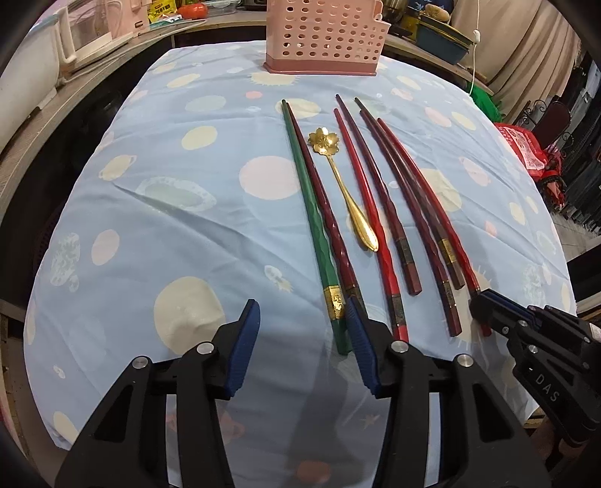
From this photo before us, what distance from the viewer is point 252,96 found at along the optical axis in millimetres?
224

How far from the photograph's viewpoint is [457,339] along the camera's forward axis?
0.409 ft

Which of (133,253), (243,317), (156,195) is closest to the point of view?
(243,317)

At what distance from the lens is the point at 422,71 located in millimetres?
393

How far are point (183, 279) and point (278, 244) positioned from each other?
63mm

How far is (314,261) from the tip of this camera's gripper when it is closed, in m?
0.027

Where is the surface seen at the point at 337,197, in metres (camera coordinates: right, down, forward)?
(0.027, -0.034, 0.166)

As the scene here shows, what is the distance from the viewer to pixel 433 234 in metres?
0.162

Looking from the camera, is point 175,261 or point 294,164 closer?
point 175,261

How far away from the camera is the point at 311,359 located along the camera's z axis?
0.115 m

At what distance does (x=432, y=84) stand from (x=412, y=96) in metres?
0.163

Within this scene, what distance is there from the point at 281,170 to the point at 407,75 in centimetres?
40.2

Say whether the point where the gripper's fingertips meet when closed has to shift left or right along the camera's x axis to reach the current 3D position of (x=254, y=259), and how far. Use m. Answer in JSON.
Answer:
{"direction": "left", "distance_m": 0.028}

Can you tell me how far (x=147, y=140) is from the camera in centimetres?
18.0

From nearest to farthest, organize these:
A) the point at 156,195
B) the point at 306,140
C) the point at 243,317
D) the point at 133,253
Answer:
the point at 243,317
the point at 133,253
the point at 156,195
the point at 306,140

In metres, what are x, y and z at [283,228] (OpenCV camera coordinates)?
(-0.011, -0.010, 0.149)

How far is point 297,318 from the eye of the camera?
0.409 feet

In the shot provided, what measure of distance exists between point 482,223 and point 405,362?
19.0cm

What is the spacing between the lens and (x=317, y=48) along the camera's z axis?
0.784 ft

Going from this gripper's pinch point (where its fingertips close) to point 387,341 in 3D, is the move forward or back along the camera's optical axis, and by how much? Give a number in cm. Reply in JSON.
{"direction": "back", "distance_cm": 4.9}

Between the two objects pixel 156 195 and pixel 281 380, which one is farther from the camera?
pixel 156 195

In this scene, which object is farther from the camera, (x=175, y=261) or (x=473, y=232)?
(x=473, y=232)

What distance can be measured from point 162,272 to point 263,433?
4.45 inches

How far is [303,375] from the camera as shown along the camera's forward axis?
0.362 ft

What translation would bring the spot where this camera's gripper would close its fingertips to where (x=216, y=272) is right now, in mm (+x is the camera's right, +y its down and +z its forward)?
(-50, -17, 0)

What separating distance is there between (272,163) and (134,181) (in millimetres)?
122

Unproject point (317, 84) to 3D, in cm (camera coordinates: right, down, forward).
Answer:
(2.2, -21.0, 25.3)
